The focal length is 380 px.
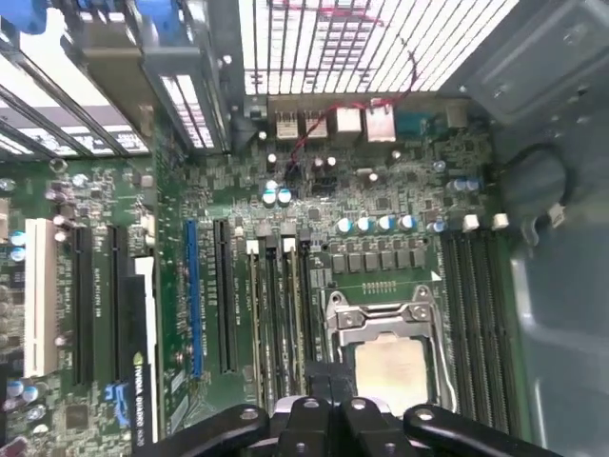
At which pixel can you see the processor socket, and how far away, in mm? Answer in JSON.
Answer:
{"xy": [384, 356], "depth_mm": 226}

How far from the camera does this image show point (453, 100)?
228 mm

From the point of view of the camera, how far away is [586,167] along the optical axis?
0.190 meters

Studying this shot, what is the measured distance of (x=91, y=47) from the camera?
0.128 metres

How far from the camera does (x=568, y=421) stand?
8.28 inches

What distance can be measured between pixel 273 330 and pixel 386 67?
6.26 inches

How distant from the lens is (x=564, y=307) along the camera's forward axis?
0.695 ft

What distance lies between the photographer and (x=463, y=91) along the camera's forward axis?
8.59 inches

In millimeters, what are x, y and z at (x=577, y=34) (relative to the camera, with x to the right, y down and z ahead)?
(106, -77, 144)

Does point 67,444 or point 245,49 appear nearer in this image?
point 245,49

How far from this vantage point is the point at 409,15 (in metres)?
0.151

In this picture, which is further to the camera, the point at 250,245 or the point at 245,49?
the point at 250,245

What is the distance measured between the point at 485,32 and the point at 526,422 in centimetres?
22.7

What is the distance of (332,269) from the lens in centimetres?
23.6

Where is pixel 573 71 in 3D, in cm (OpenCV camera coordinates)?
(11.5, -6.9, 15.9)

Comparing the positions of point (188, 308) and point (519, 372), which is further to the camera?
point (519, 372)

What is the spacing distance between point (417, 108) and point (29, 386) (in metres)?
0.276

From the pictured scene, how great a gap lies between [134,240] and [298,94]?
5.08 inches
